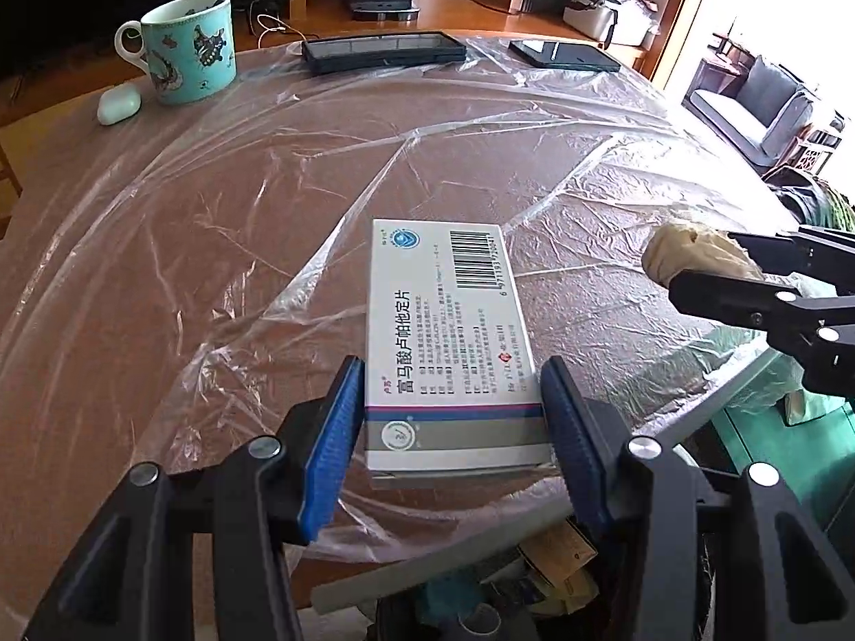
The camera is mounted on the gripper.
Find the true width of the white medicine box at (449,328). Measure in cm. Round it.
about 5 cm
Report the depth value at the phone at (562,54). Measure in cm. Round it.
about 45 cm
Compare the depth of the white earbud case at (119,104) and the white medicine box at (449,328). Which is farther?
the white earbud case
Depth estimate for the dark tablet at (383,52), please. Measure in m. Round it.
about 0.35 m
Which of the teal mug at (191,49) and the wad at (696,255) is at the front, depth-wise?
the wad
